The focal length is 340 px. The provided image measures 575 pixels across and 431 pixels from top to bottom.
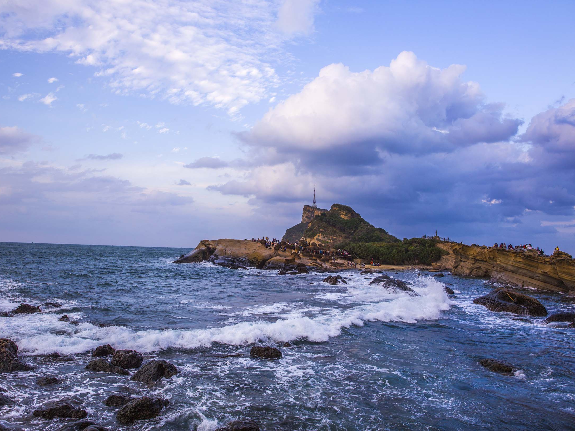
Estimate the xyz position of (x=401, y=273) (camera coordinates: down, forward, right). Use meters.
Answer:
(9.26, 54.74, 18.09)

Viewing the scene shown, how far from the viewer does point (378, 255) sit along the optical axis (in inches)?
2858

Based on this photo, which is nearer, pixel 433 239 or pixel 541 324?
pixel 541 324

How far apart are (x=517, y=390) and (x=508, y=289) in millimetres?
26516

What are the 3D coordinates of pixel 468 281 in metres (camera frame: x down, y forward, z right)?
(8.49, 44.22, 23.22)

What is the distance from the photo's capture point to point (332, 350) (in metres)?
12.9

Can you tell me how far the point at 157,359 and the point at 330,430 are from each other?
21.0ft

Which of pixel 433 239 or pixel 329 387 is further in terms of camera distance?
pixel 433 239

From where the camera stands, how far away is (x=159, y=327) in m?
15.2

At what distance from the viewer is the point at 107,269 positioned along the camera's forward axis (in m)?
47.1

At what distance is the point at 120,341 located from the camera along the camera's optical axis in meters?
12.5

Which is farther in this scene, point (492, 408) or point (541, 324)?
point (541, 324)

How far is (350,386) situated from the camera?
31.0 feet

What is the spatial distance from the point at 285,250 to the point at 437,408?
2194 inches

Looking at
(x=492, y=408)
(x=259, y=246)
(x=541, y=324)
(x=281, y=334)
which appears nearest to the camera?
(x=492, y=408)

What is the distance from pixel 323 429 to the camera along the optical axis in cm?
721

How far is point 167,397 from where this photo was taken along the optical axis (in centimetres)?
841

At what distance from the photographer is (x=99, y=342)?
12.3 meters

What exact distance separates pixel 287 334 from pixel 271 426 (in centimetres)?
719

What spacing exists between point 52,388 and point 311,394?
6594 millimetres

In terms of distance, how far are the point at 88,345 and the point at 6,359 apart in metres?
2.51

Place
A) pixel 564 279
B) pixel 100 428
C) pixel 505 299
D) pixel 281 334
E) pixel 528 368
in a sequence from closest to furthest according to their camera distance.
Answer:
pixel 100 428, pixel 528 368, pixel 281 334, pixel 505 299, pixel 564 279

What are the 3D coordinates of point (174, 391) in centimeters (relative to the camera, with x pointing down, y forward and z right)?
(449, 875, -288)
